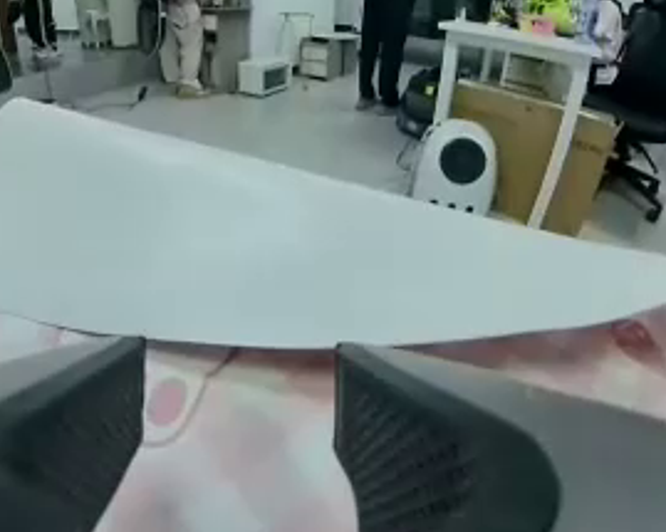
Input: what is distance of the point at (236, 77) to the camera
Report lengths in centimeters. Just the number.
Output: 267.4
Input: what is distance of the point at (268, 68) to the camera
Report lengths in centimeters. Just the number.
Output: 255.4
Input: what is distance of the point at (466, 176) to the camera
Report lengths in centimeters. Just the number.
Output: 139.9
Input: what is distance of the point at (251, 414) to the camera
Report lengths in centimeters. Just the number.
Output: 14.5
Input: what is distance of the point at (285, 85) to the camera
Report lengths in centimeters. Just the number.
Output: 285.5
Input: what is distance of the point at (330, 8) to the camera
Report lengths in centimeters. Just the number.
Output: 333.2
